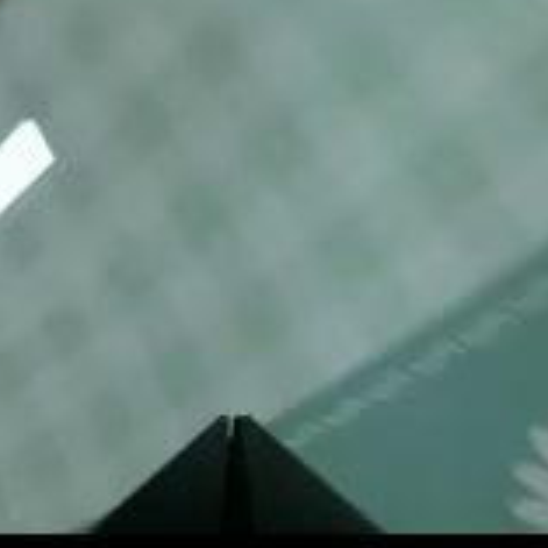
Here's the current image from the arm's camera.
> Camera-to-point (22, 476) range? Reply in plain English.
636 millimeters.
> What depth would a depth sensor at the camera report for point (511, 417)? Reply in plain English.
Close to 467 millimeters.
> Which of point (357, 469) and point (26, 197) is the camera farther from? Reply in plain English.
Point (26, 197) is further away.
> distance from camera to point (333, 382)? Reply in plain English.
519 millimeters from the camera.
